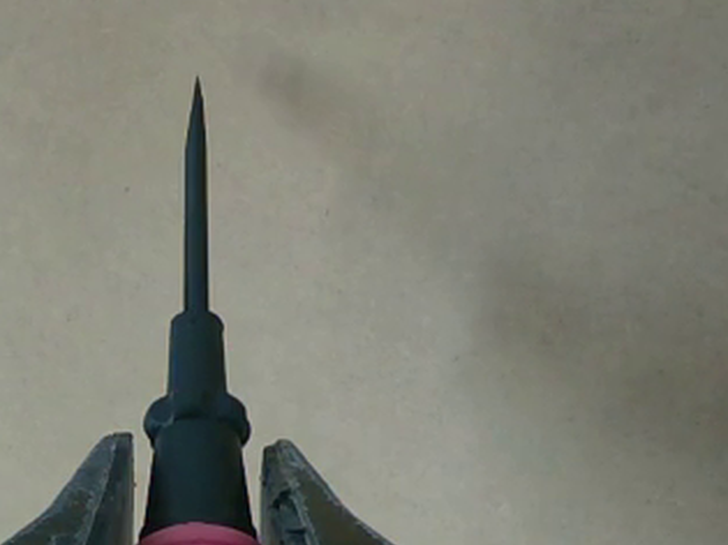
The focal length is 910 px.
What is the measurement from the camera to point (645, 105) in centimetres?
16.9

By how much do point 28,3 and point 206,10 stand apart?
0.214 feet

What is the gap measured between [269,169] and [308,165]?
0.011 meters

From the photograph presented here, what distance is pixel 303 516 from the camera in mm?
107

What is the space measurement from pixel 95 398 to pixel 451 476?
0.109 m

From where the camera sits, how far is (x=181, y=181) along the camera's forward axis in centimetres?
22.3

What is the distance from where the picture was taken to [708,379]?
0.544 ft

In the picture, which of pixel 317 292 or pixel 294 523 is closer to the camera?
pixel 294 523

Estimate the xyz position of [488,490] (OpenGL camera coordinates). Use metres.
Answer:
(0.025, -0.045, -0.187)

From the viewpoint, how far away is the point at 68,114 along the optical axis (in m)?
0.242

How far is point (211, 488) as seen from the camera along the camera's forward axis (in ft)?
0.402

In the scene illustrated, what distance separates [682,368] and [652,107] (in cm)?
4.5

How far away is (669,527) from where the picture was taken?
171 millimetres

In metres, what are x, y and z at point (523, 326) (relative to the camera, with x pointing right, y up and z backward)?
(0.030, -0.011, -0.181)

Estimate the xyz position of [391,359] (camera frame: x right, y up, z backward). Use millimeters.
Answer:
(5, -19, -196)

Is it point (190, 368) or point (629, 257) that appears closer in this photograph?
point (190, 368)

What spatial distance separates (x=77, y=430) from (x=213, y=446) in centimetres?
13.9

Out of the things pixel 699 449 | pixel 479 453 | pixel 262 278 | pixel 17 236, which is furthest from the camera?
pixel 17 236

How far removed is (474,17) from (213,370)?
8.8 cm

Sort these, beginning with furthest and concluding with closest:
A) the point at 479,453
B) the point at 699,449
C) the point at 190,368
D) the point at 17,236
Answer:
1. the point at 17,236
2. the point at 479,453
3. the point at 699,449
4. the point at 190,368

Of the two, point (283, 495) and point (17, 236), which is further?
point (17, 236)

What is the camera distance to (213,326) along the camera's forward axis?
14.8cm

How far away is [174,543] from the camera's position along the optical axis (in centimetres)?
11.0
